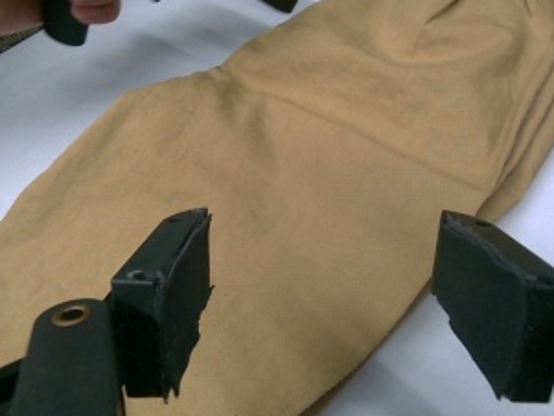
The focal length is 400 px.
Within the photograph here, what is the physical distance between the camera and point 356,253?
16.1cm

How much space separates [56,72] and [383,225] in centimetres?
26.6

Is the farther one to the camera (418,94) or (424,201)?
(418,94)

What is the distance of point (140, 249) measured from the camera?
79 mm

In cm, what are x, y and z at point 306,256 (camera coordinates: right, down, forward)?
(1.2, 2.0, 16.5)

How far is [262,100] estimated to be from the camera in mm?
213

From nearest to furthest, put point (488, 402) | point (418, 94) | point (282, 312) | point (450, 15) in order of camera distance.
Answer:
point (488, 402)
point (282, 312)
point (418, 94)
point (450, 15)

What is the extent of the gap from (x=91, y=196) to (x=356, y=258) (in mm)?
138

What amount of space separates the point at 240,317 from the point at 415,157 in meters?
0.101

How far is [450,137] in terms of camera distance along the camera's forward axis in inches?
6.92

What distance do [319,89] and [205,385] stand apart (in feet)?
0.487

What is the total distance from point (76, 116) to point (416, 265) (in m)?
0.228

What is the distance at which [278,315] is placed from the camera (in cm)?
15.4

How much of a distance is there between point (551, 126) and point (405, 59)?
7.6 cm

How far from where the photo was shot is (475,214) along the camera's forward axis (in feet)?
0.513

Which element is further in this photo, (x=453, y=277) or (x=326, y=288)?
(x=326, y=288)

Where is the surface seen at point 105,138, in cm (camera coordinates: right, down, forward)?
(-8.9, -3.6, 21.0)

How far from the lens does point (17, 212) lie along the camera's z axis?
21.0 cm

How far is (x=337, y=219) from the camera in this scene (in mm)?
171

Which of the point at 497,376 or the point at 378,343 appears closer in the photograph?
the point at 497,376

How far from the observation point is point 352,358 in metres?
0.141

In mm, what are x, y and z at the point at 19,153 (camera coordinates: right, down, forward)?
(-159, -34, 248)

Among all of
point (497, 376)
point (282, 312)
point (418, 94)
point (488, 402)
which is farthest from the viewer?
point (418, 94)
